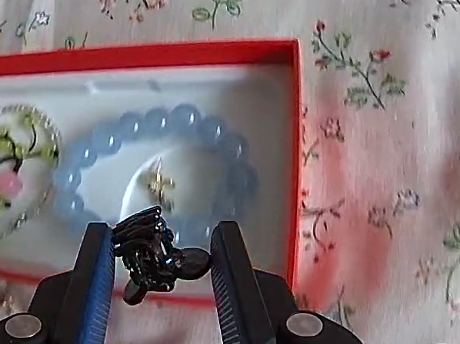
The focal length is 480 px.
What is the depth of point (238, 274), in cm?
9.2
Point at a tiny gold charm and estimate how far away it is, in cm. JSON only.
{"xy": [155, 184], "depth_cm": 17.8}
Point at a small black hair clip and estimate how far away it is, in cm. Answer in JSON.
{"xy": [143, 239], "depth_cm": 12.2}
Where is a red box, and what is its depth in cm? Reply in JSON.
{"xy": [215, 56], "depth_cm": 17.9}
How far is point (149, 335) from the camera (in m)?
0.19
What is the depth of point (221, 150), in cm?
17.1
